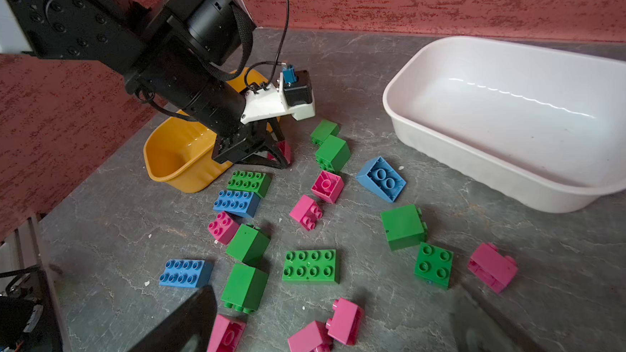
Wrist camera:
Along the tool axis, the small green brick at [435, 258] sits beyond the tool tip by eleven centimetres.
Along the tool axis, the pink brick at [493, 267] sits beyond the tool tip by nine centimetres.
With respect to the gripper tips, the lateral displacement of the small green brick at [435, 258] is eleven centimetres to the right.
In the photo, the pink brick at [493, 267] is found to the right of the gripper.
